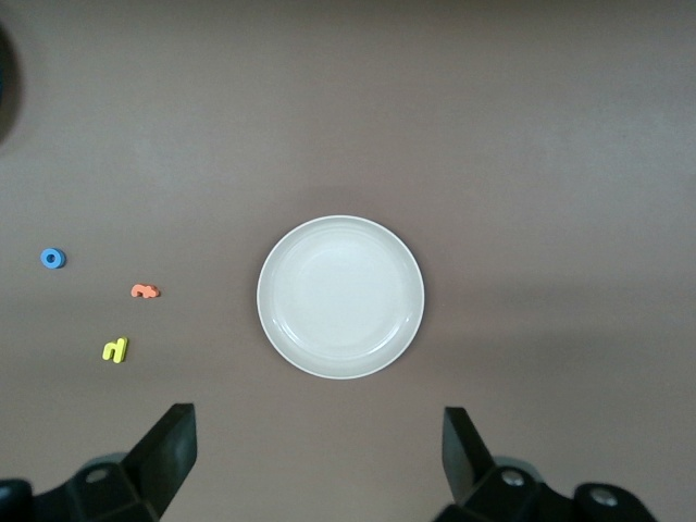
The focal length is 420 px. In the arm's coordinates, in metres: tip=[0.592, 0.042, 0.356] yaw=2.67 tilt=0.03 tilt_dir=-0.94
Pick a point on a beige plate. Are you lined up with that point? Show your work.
Beige plate: at (339, 297)
Spot straight below the gripper: (348, 282)
Offset right in the image ≈ -0.011 m
Offset up in the image ≈ -0.019 m
Image right, in the arm's axes = (cos(yaw), sin(yaw)) = (cos(2.67), sin(2.67)) = (-0.891, 0.454)
Image up, in the arm's axes = (-sin(yaw), cos(yaw)) = (-0.454, -0.891)
Move = offset right × image right + offset up × image up = -0.011 × (-0.891, 0.454) + (-0.019) × (-0.454, -0.891) = (0.018, 0.012) m
Target = tip + move = (0.592, 0.042) + (0.018, 0.012) = (0.610, 0.054) m
Length of the move = √(0.018² + 0.012²) = 0.022 m
Lined up (within 0.02 m)? 0.022 ≥ 0.02, so no
